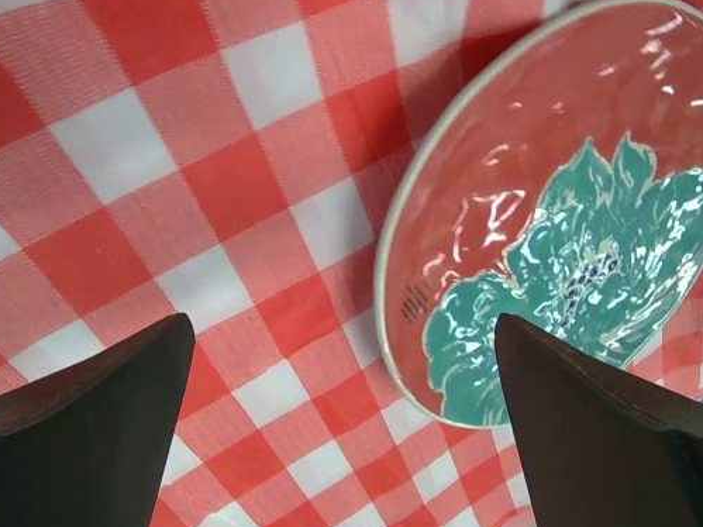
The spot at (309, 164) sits 20.7 centimeters from the camera.
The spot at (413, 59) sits 20.3 centimeters from the camera.
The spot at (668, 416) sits 7.9 centimeters from the camera.
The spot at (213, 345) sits 22.6 centimeters from the camera.
